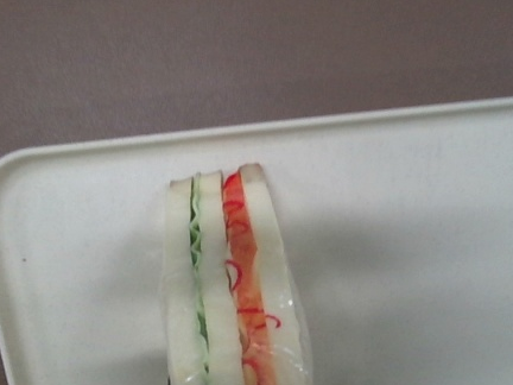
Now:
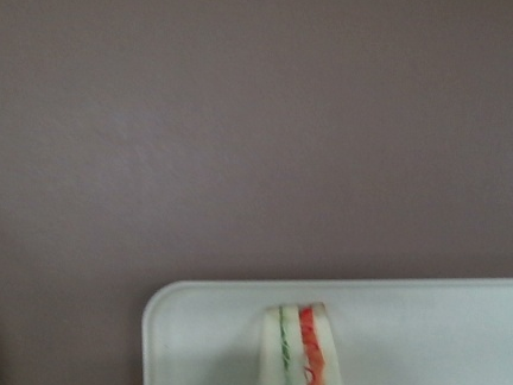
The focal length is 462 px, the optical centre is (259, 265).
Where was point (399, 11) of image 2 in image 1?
out of view
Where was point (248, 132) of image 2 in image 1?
out of view
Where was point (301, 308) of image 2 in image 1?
[224, 175]
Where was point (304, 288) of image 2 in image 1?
[227, 138]
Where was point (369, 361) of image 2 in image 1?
[347, 251]
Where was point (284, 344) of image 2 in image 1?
[194, 229]
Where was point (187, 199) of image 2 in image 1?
[8, 6]
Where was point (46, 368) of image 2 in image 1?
out of view
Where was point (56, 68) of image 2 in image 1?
out of view
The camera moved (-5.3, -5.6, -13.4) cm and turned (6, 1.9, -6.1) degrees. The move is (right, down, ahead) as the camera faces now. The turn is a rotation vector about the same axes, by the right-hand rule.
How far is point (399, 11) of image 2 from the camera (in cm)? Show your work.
In image 1: out of view, so can't triangulate
Depth by eye ~ 34.7 cm
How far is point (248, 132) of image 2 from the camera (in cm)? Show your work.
In image 1: out of view, so can't triangulate
Depth by eye ~ 34.6 cm
